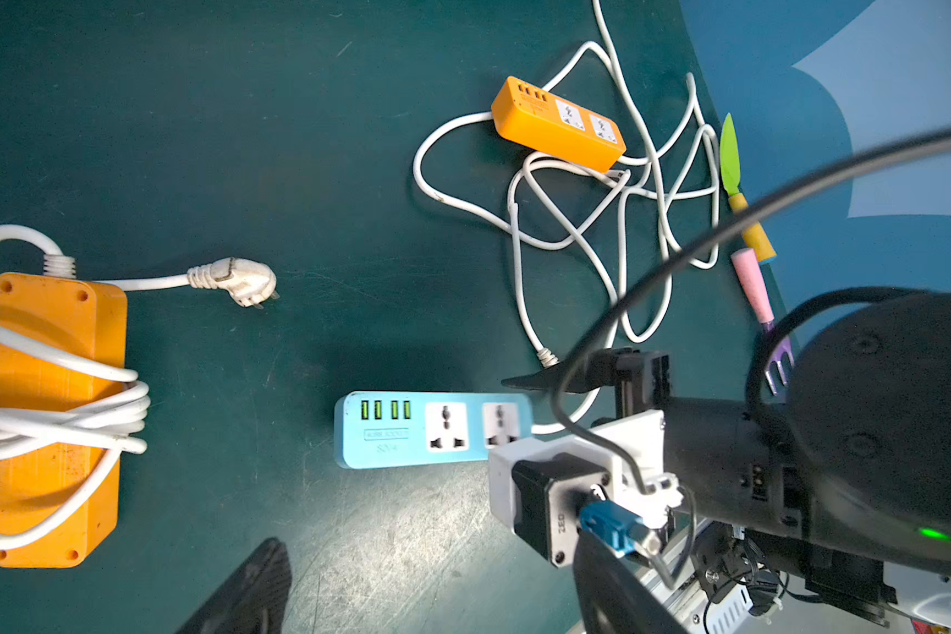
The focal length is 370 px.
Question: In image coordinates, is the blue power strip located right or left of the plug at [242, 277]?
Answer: right

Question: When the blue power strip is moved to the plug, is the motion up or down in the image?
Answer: up

